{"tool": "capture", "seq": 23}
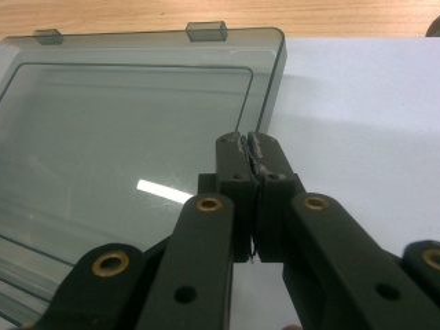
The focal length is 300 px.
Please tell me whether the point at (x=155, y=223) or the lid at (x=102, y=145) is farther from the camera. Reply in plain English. The lid at (x=102, y=145), I'd say.
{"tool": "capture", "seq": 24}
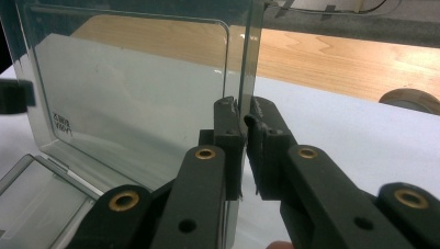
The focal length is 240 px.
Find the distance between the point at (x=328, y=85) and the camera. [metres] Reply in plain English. Close to 0.246 m.
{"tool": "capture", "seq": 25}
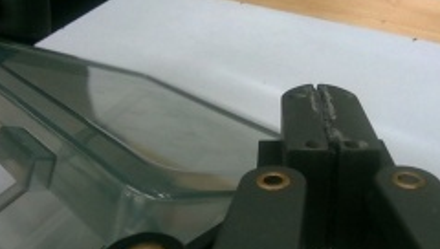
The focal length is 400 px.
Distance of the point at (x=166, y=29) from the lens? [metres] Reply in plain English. Around 0.442 m.
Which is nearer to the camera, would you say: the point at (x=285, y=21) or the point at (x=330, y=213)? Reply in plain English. That would be the point at (x=330, y=213).
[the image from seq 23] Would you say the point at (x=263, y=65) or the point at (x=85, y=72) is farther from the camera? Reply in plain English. The point at (x=85, y=72).
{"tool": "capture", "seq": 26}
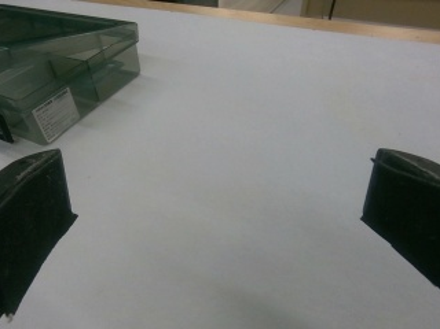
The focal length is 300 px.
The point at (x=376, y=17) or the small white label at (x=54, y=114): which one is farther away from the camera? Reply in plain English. That's the point at (x=376, y=17).
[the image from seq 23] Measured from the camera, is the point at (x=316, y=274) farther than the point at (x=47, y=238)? No
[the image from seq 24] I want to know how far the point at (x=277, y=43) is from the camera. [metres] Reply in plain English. 0.300 m from the camera.
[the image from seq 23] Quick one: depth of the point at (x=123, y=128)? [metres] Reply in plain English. Somewhere near 0.182 m.
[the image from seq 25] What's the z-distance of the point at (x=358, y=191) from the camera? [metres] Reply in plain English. 0.077 m.
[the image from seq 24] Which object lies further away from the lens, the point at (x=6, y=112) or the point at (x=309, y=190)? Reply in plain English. It's the point at (x=6, y=112).
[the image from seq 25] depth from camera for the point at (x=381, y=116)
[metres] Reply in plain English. It's about 0.255 m away.
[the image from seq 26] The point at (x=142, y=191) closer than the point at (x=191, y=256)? No
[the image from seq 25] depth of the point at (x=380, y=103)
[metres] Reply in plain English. About 0.264 m from the camera.
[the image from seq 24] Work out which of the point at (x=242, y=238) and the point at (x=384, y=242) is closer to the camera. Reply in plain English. The point at (x=384, y=242) is closest.
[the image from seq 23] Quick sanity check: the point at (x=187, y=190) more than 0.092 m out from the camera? Yes
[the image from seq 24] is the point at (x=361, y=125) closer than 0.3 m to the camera Yes
